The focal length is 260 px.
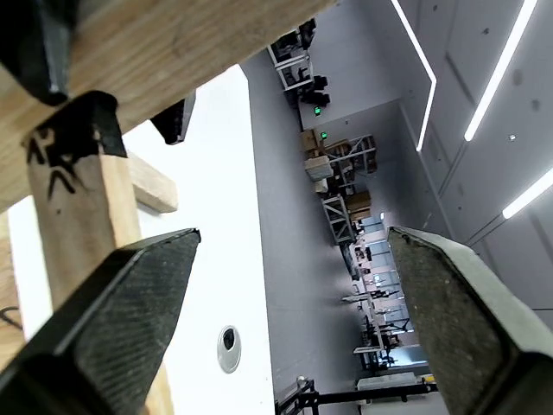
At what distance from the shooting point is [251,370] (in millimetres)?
365

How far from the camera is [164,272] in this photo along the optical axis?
0.249 feet

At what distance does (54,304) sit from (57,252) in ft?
0.057

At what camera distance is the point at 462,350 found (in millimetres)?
62

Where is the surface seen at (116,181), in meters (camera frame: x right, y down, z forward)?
(-0.051, -0.012, 0.081)

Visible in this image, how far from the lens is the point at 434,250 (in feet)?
0.229

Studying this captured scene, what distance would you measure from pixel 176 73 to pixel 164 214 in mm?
237

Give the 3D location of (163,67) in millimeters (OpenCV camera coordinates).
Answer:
(-34, -44, 75)

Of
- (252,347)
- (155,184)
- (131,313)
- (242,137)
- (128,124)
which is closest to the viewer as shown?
(131,313)

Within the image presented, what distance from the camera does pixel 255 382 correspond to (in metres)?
0.369

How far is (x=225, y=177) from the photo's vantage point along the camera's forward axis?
0.451m

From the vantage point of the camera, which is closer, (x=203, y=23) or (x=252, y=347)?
(x=203, y=23)

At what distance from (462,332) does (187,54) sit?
3.98 inches

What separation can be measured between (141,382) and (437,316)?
78 mm

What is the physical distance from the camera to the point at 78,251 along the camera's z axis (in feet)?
0.268

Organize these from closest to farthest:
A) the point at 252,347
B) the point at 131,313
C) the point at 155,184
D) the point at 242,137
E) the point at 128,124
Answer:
the point at 131,313, the point at 128,124, the point at 155,184, the point at 252,347, the point at 242,137

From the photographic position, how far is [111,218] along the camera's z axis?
0.079 metres

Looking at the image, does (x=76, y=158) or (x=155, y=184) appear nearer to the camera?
(x=76, y=158)

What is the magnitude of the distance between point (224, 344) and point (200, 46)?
1.081 feet

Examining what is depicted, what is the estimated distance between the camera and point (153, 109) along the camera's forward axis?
88 millimetres

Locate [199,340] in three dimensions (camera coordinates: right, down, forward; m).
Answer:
(-0.092, 0.132, 0.289)

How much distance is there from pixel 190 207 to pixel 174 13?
0.958 ft
